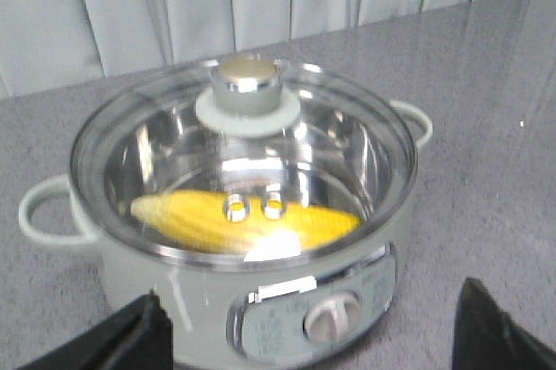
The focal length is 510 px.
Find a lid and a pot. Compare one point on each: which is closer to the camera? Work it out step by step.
Lid: at (267, 140), depth ≈ 32.4 cm
Pot: at (255, 285), depth ≈ 28.6 cm
Compare the depths: 28.6 < 32.4
Closer: pot
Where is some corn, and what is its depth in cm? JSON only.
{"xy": [191, 217], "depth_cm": 37.0}
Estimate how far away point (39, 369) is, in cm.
7.6
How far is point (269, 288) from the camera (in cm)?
28.8
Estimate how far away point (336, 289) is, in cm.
30.4
